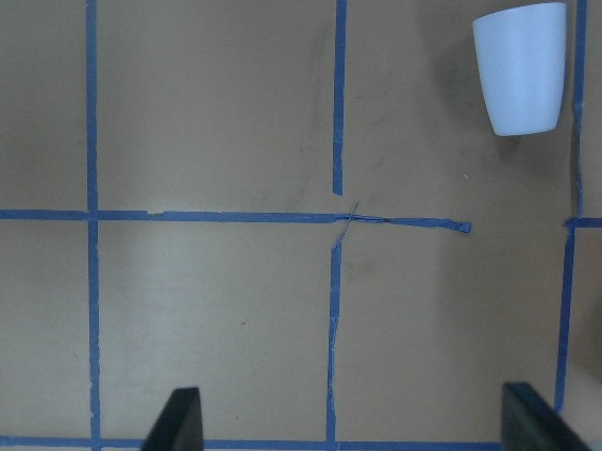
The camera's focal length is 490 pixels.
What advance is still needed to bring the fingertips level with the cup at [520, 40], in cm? 28.1
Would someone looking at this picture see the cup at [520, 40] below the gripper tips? no
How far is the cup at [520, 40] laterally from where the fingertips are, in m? right 0.163
